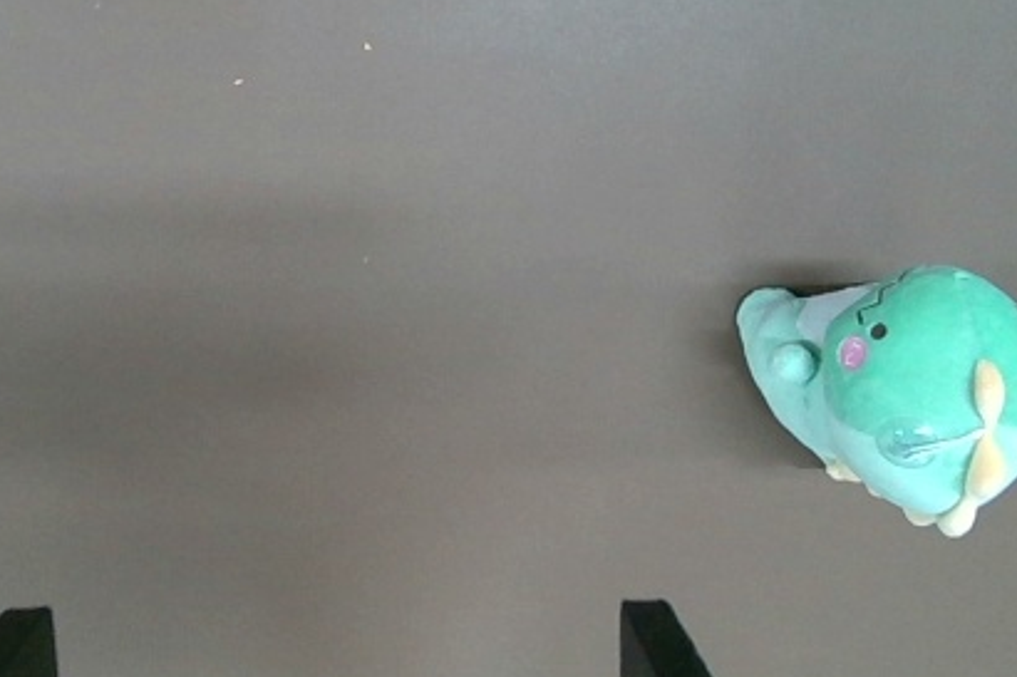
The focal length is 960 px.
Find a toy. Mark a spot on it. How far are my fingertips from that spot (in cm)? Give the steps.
Where the fingertips would meet: pixel (339, 621), depth: about 16.4 cm
Toy: pixel (911, 380), depth: about 45.4 cm
Ahead = object depth - fingertip depth = 45.4 - 16.4 = 29.0 cm
Right of the fingertips: about 25.3 cm
Down from the fingertips: about -0.8 cm
Straight-line distance = sqrt(ahead^2 + right^2 + down^2) = sqrt(29.0^2 + 25.3^2 + (-0.8)^2) = 38.5 cm
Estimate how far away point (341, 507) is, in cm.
65.6
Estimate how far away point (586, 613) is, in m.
0.667
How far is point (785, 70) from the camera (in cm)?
58.8
